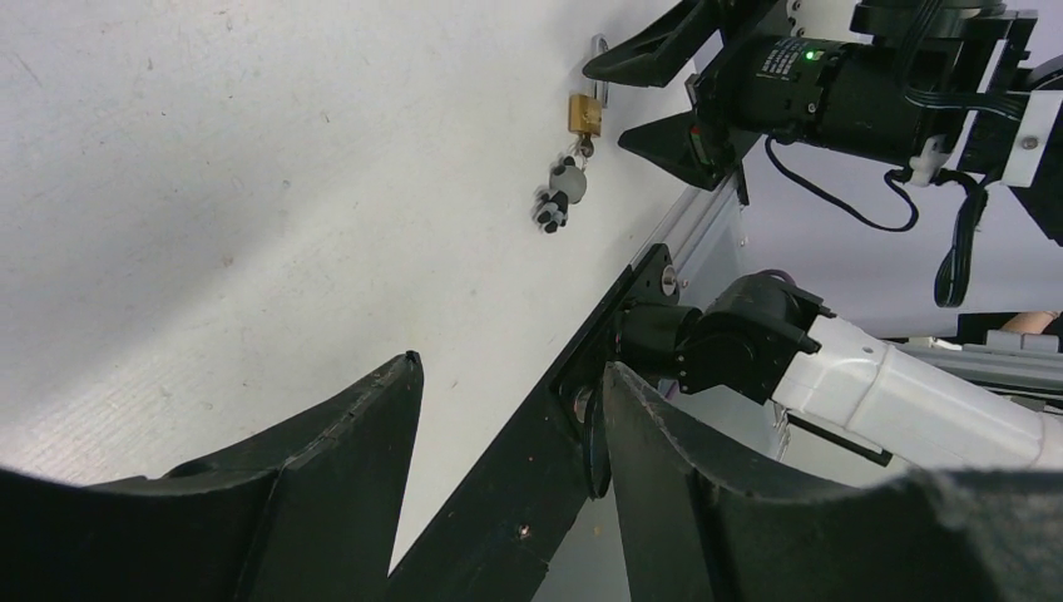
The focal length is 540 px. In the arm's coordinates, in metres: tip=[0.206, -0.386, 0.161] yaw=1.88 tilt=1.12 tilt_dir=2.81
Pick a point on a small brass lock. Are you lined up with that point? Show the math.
Small brass lock: pixel (584, 105)
Going straight down, the gripper lands at: (262, 328)
Error right in the image ≈ 0.231 m
Error up in the image ≈ 0.147 m
Image right, in the arm's axes = (cos(yaw), sin(yaw)) = (cos(1.88), sin(1.88)) = (-0.304, 0.953)
Image up, in the arm's axes = (-sin(yaw), cos(yaw)) = (-0.953, -0.304)
Move = error right · image right + error up · image up = 0.231 · (-0.304, 0.953) + 0.147 · (-0.953, -0.304) = (-0.210, 0.175) m
New position = tip + move = (0.206, -0.386) + (-0.210, 0.175) = (-0.004, -0.211) m
Distance to move = √((-0.210)² + 0.175²) = 0.273 m
Lined up (within 0.02 m)? 0.273 ≥ 0.02, so no
